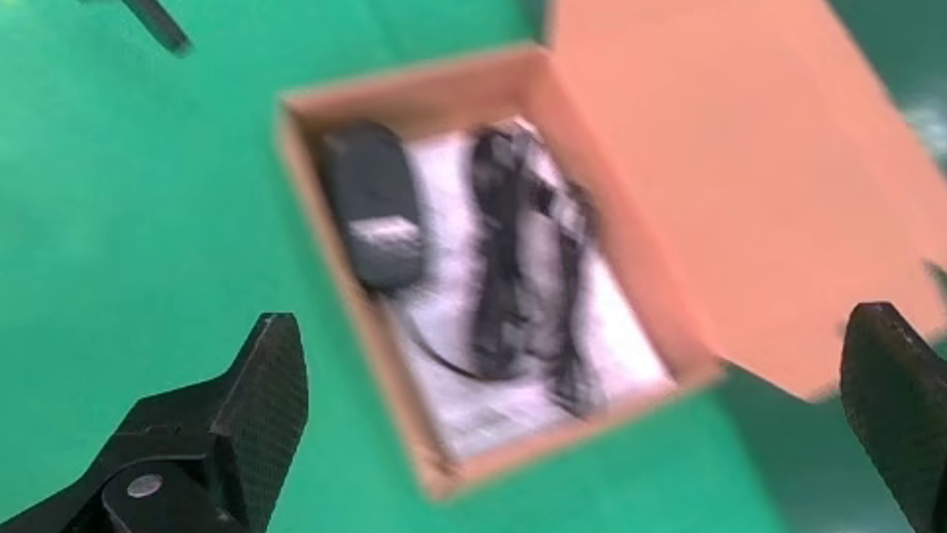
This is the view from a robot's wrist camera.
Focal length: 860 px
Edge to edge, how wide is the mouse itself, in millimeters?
A gripper closing on the mouse itself needs an opening of about 49 millimetres.
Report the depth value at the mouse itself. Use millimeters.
Along the camera's viewing axis, the mouse itself is 503 millimetres out.
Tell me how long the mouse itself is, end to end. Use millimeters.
Physically, the mouse itself is about 102 millimetres in length.
